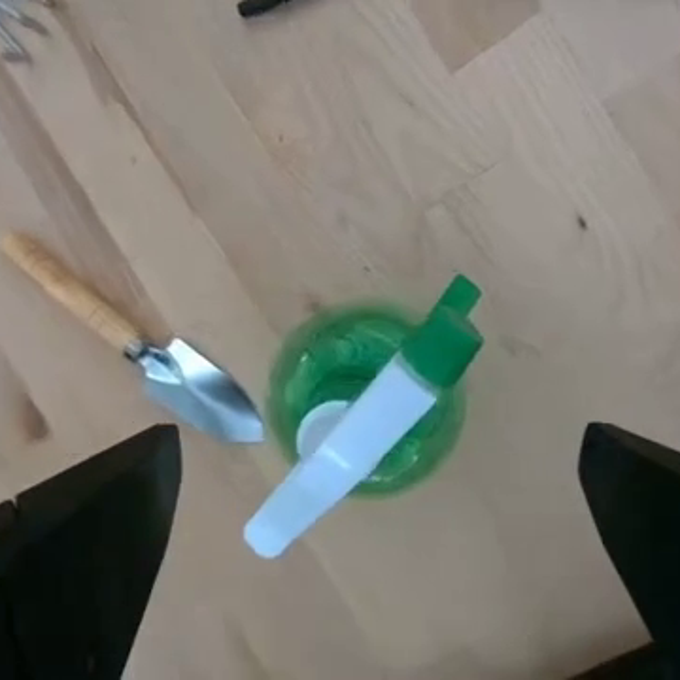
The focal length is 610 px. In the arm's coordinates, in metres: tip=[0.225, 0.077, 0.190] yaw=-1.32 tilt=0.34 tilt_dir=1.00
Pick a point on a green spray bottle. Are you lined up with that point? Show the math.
Green spray bottle: pixel (363, 416)
Spot straight below the gripper: (404, 393)
Gap right in the picture ≈ -0.011 m
Gap up in the picture ≈ -0.007 m
Picture right, in the arm's axes = (cos(yaw), sin(yaw)) = (cos(-1.32), sin(-1.32)) = (0.248, -0.969)
Picture up, in the arm's axes = (-sin(yaw), cos(yaw)) = (0.969, 0.248)
Move = gap right * picture right + gap up * picture up = -0.011 * (0.248, -0.969) + (-0.007) * (0.969, 0.248) = (-0.010, 0.009) m
Goal = tip + move = (0.225, 0.077) + (-0.010, 0.009) = (0.215, 0.086) m
Distance to move = sqrt((-0.010)^2 + 0.009^2) = 0.013 m
Lined up (within 0.02 m)? 0.013 < 0.02, so yes
